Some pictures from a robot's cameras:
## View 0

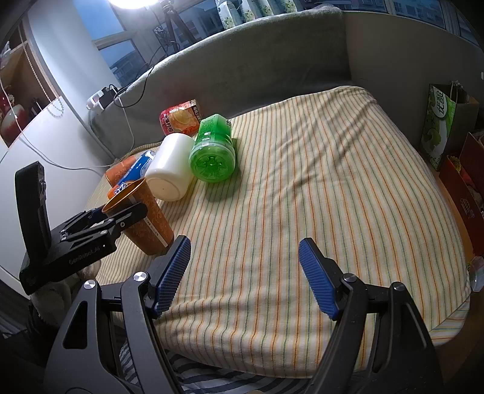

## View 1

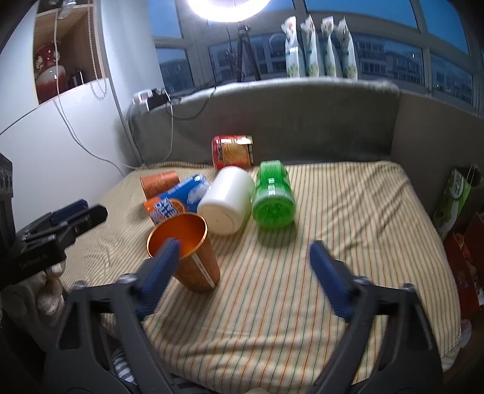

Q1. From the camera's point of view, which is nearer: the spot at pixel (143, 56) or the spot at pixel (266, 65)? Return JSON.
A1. {"result": "spot at pixel (143, 56)"}

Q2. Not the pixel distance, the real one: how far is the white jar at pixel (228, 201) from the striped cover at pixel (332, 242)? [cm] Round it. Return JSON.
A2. {"result_cm": 16}

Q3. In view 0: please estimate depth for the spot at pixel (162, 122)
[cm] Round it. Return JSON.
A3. {"result_cm": 38}

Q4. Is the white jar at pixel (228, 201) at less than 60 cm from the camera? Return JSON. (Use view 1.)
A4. {"result": true}

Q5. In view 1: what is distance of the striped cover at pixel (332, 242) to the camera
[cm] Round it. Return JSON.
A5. {"result_cm": 23}

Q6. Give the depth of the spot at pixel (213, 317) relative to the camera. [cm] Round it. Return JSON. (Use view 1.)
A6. {"result_cm": 18}

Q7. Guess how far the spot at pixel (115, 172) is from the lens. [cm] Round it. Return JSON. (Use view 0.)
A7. {"result_cm": 35}

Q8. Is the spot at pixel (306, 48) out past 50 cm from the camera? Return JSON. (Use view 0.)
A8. {"result": false}

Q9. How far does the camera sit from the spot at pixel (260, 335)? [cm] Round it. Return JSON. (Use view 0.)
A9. {"result_cm": 13}

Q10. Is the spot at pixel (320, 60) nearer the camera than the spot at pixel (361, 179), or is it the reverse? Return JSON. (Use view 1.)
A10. {"result": "spot at pixel (361, 179)"}

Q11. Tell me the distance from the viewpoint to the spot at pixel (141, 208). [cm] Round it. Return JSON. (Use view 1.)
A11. {"result_cm": 40}

